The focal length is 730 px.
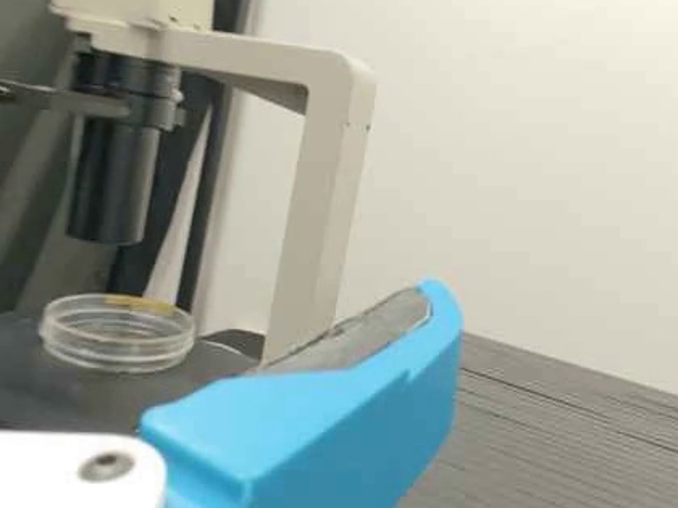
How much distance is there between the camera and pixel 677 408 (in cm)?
70.1

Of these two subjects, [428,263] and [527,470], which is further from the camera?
[428,263]

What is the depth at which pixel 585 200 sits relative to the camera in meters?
1.040

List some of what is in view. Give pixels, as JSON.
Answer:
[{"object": "clear round petri dish", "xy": [115, 334]}]

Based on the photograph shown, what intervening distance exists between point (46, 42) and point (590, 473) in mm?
918

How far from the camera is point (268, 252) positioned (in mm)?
1229

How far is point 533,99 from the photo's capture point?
105.3 centimetres

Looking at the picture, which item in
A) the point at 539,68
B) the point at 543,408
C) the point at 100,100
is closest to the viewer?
the point at 100,100

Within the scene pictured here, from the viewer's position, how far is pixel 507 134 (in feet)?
3.508

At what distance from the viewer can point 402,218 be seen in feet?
3.715

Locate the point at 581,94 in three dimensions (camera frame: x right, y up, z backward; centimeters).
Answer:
(34.6, 22.8, -103.0)

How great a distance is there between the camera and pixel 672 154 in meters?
0.997

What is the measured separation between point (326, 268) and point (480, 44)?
0.792 metres

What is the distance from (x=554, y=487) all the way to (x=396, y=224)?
2.270ft

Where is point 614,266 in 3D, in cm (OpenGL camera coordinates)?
(38.8, -1.8, -103.4)

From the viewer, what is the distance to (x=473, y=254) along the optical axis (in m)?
1.097

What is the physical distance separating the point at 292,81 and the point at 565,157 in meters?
0.765

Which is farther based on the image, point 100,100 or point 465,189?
point 465,189
